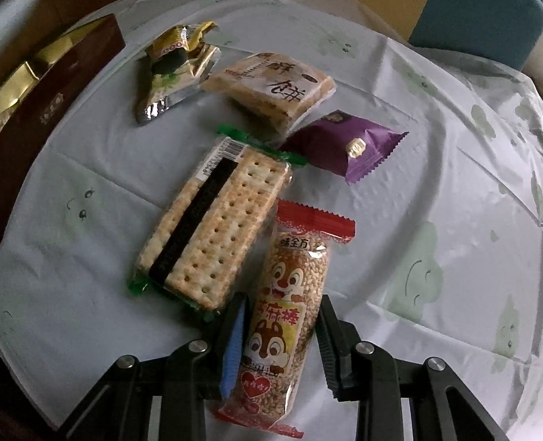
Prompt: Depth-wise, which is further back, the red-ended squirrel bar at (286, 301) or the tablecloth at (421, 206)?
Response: The tablecloth.

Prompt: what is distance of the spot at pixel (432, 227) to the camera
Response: Approx. 14 cm.

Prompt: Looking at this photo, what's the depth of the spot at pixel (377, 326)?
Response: Approx. 12 cm.

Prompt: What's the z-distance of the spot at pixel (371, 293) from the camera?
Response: Approx. 12 cm.

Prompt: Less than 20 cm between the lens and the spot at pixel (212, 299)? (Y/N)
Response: Y.

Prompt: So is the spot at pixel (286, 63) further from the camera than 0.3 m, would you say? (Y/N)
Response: N.

